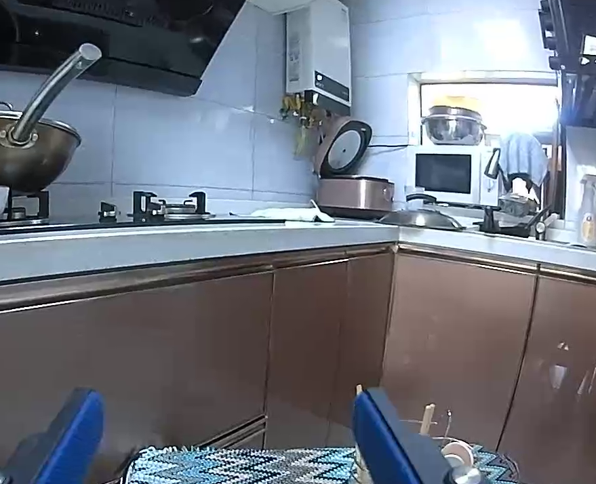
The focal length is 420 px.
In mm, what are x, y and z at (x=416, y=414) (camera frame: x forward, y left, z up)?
(1219, -397, -537)

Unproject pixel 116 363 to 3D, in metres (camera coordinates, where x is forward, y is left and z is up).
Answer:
(0.506, 0.242, -0.162)

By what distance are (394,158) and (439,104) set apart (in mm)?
324

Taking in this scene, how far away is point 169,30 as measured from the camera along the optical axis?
3.204ft

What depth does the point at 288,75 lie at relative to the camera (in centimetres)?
161.2

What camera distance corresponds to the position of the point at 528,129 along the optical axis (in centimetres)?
154.2

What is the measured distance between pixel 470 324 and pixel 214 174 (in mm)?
943

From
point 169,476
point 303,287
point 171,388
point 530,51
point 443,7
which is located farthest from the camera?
point 443,7

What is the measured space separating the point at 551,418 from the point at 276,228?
963 millimetres

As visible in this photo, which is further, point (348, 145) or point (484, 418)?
point (348, 145)

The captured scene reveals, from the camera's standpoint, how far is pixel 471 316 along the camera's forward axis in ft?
3.683

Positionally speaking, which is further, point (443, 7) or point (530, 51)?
point (443, 7)

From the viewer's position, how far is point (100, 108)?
1.011m

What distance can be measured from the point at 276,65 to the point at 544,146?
3.737 ft

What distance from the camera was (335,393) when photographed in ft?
3.434

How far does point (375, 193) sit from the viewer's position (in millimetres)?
1630

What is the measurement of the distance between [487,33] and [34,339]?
1.945m

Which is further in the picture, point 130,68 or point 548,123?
point 548,123

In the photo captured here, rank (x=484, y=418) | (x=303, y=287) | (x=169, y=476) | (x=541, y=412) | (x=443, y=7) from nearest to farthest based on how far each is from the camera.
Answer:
(x=169, y=476)
(x=303, y=287)
(x=541, y=412)
(x=484, y=418)
(x=443, y=7)

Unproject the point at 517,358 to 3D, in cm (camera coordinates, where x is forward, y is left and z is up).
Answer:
(103.8, -63.7, -30.8)

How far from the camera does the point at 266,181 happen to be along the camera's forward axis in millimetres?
1598

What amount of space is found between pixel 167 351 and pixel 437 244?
86.3 centimetres

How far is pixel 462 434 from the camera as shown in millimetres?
1123
